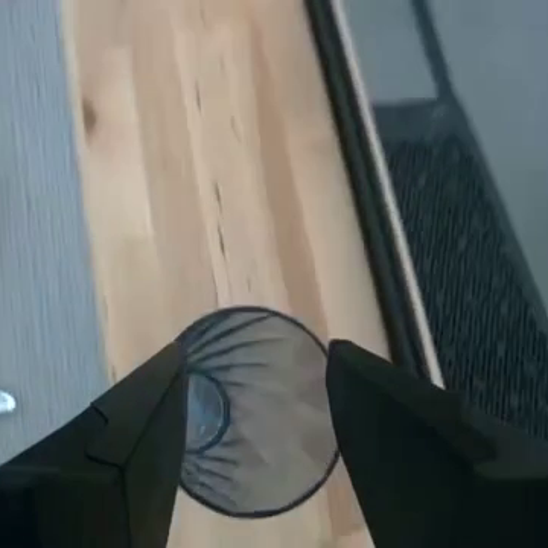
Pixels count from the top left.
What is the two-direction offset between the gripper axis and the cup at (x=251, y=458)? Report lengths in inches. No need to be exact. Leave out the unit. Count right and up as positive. (1, -8)
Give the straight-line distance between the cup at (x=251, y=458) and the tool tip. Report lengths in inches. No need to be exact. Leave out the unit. 11
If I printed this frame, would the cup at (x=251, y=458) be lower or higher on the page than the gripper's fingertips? lower
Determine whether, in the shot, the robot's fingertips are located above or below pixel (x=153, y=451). above
